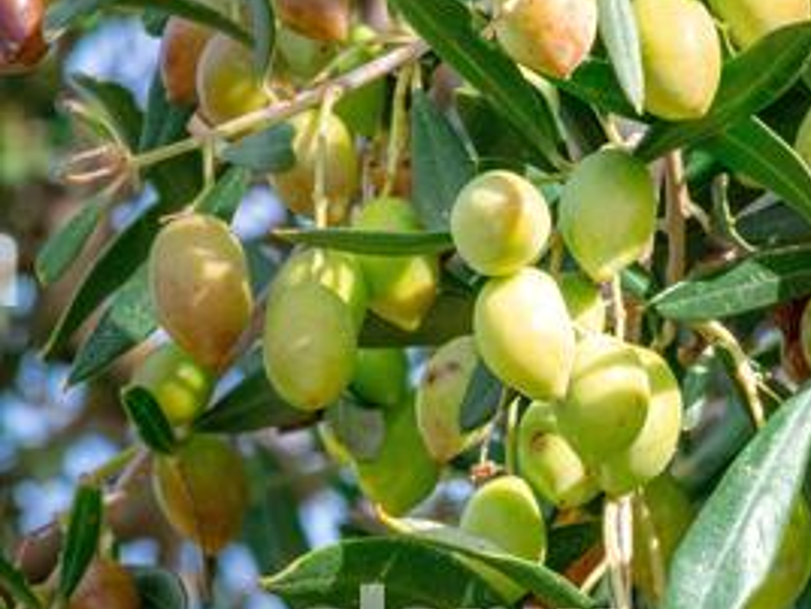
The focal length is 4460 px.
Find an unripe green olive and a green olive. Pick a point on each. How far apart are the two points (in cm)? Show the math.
Unripe green olive: pixel (201, 286), depth: about 66.6 cm
Green olive: pixel (525, 334), depth: about 61.1 cm
Gap in the image plane: about 4.9 cm
Depth gap = 66.6 - 61.1 = 5.5 cm
Total distance = sqrt(gap in the image plane^2 + depth gap^2) = sqrt(4.9^2 + 5.5^2) = 7.4 cm
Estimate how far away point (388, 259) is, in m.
0.66
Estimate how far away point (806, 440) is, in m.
0.61
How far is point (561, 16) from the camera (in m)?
0.61
